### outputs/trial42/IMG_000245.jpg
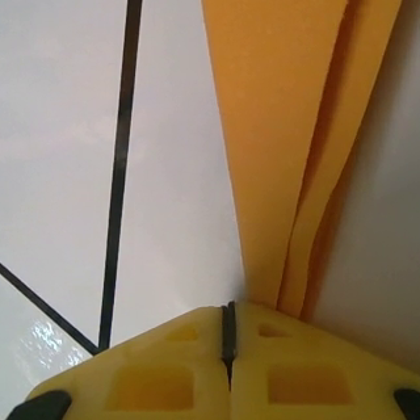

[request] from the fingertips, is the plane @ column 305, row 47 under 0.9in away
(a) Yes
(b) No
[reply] (b)
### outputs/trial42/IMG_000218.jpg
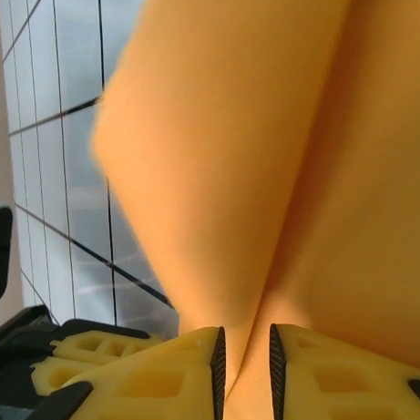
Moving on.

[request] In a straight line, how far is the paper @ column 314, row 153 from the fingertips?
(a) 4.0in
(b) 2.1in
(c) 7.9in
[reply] (b)
